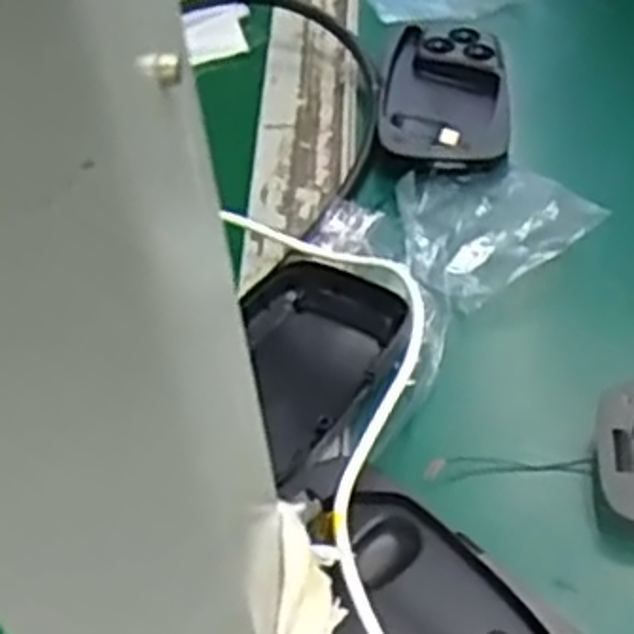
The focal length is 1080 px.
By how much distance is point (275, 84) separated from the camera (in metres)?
0.516

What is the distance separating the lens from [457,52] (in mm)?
503

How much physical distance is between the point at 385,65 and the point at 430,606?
0.886ft

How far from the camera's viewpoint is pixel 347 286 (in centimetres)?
39.1

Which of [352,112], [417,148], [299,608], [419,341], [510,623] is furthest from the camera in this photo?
[352,112]

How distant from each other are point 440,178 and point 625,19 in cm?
18.0

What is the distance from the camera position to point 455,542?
310mm

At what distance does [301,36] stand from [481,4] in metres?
0.092

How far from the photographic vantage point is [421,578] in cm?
30.8

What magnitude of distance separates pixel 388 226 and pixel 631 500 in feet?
0.496

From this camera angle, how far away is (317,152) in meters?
0.473

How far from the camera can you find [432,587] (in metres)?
0.305

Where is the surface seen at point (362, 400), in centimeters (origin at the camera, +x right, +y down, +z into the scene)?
(1.5, 2.7, 35.5)

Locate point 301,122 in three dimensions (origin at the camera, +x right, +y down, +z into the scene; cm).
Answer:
(-0.6, -8.6, 48.9)

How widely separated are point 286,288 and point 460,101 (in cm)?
14.2

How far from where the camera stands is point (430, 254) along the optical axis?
1.342ft

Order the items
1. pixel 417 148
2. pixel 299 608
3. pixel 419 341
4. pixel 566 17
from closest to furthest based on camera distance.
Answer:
1. pixel 299 608
2. pixel 419 341
3. pixel 417 148
4. pixel 566 17

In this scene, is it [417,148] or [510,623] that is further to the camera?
[417,148]

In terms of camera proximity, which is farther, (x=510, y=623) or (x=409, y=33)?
(x=409, y=33)

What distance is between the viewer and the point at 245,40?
1.831 feet

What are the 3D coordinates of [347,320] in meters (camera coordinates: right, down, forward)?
(0.011, 0.001, 0.389)

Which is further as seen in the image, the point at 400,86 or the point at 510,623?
the point at 400,86

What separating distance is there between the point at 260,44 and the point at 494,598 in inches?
13.58
